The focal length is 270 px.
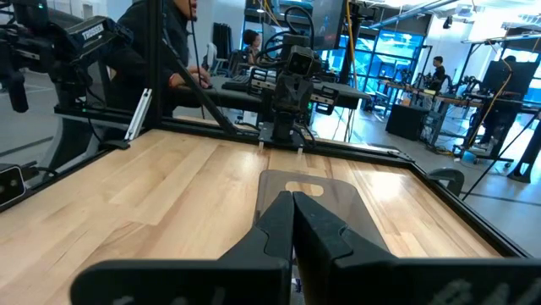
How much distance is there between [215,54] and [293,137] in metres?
4.534

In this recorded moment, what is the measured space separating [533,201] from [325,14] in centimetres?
357.5

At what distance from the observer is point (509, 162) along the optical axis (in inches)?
154.04

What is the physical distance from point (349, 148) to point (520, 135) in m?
4.665

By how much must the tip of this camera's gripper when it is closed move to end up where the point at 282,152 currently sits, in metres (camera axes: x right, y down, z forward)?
(0.029, -0.026, 0.630)

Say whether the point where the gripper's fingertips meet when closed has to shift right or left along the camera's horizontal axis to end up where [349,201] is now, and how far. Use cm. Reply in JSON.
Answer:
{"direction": "right", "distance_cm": 14.5}

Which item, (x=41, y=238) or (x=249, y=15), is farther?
(x=249, y=15)

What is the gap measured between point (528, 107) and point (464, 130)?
0.954 meters

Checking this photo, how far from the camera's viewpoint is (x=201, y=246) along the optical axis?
350 mm

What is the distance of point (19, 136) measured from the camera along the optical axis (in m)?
2.479

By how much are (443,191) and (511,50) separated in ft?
16.948

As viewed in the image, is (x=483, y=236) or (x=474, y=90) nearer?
(x=483, y=236)

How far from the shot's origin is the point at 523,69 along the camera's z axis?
3.436 meters

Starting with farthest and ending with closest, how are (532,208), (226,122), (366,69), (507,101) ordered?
(366,69) → (507,101) → (532,208) → (226,122)

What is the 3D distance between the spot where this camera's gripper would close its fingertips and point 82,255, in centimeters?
31.0

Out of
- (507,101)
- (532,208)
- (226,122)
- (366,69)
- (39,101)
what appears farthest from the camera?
(366,69)

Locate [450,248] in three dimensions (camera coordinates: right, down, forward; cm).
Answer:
(28.9, 14.7, 42.8)

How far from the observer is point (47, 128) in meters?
2.773

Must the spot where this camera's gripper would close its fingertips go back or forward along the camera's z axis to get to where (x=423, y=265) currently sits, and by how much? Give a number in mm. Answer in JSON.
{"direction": "back", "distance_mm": 74}

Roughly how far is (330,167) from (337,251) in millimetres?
635

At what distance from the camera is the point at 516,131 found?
403.0cm

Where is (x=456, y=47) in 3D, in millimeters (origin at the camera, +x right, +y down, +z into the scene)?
(3242, -1849, 4649)

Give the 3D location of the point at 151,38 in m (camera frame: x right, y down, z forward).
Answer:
(-0.292, -0.292, 0.683)

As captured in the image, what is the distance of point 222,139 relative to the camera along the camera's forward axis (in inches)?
29.94

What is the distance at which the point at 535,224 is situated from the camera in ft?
8.387

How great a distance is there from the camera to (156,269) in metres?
0.034

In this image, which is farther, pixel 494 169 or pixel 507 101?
pixel 494 169
